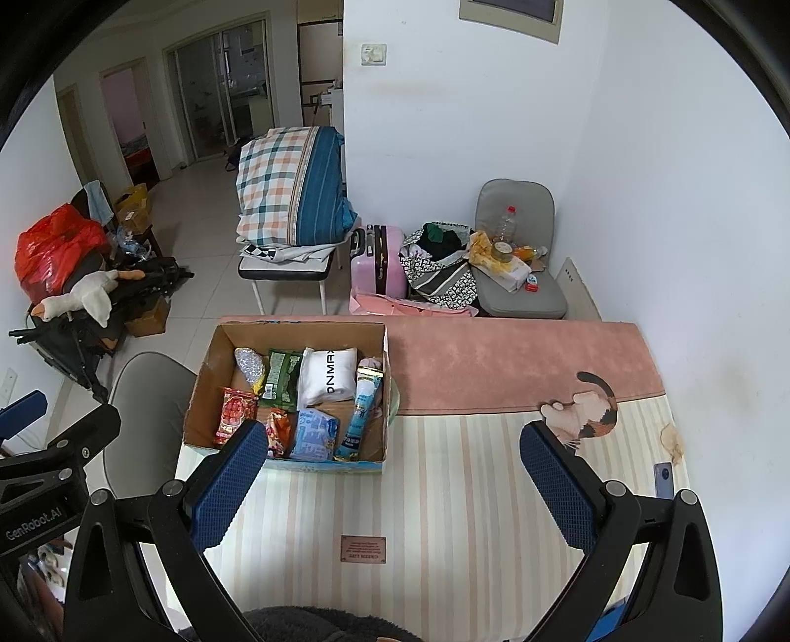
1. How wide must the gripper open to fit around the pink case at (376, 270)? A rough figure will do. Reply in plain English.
Edge to edge, the pink case at (376, 270) spans 0.2 metres.
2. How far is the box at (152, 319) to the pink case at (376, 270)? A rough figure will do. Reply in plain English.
A string stretched from the box at (152, 319) to the pink case at (376, 270) would measure 1.4 metres.
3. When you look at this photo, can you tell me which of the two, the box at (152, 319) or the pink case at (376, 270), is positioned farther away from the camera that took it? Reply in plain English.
In terms of distance to the camera, between the box at (152, 319) and the pink case at (376, 270) the larger belongs to the box.
